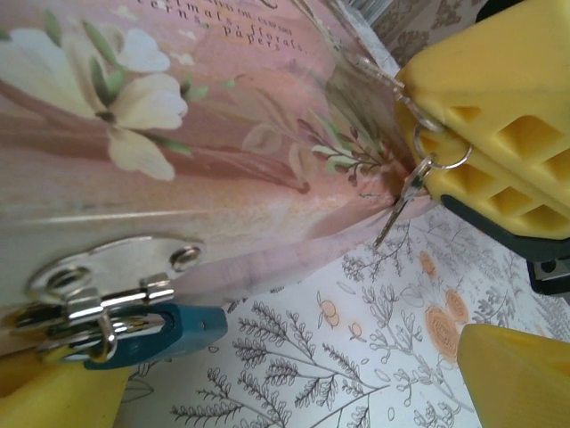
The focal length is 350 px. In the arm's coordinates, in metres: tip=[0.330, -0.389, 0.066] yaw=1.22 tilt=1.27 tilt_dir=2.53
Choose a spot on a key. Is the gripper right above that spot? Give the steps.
Key: pixel (414, 182)
Where the gripper would land: (212, 383)
Offset right in the picture ≈ 0.013 m
Offset up in the picture ≈ 0.037 m
Picture right, in the arm's axes = (cos(yaw), sin(yaw)) = (cos(1.22), sin(1.22)) = (0.344, 0.939)
Picture up, in the arm's axes = (-sin(yaw), cos(yaw)) = (-0.939, 0.344)
Move = offset right × picture right + offset up × picture up = 0.013 × (0.344, 0.939) + 0.037 × (-0.939, 0.344) = (-0.030, 0.025) m
Goal = tip + move = (0.330, -0.389) + (-0.030, 0.025) = (0.300, -0.364) m
Length of the move = √((-0.030)² + 0.025²) = 0.039 m
Lined up (within 0.02 m)? 0.039 ≥ 0.02, so no
